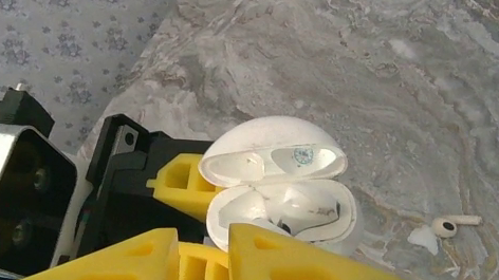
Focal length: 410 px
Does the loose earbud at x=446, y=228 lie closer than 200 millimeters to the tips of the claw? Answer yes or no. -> No.
